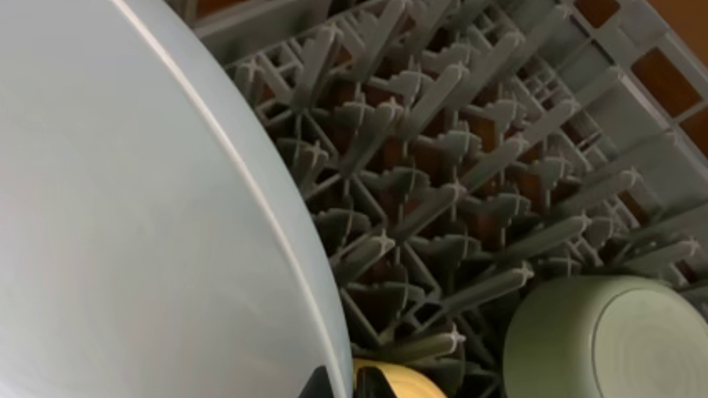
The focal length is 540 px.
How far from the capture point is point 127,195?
0.085m

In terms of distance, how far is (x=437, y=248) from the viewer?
1.097 feet

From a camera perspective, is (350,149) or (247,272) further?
(350,149)

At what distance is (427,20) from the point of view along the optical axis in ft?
1.264

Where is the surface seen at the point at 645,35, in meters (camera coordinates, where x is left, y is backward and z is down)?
(-0.203, -0.375, -0.114)

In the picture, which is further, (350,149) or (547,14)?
(547,14)

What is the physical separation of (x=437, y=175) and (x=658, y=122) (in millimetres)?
172

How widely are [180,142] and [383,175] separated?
26.7 cm

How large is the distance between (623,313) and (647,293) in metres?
0.022

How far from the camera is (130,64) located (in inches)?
2.78

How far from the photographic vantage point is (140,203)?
0.085m

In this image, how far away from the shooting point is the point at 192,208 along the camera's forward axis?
8.3 cm

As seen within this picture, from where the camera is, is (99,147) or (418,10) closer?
(99,147)

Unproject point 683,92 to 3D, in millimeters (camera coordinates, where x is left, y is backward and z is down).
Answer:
(-230, -376, -75)

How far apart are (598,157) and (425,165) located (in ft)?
0.496

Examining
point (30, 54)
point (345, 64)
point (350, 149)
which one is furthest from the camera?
point (345, 64)

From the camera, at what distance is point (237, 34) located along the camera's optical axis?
321mm

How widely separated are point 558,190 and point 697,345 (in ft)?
0.465

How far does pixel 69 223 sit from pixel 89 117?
0.023 meters

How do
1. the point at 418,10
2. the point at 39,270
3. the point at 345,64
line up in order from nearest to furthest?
the point at 39,270 < the point at 345,64 < the point at 418,10

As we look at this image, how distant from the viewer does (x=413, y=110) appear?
0.347m

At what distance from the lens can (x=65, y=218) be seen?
0.301 feet

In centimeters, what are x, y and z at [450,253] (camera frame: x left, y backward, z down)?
(-5.9, -33.3, 3.4)
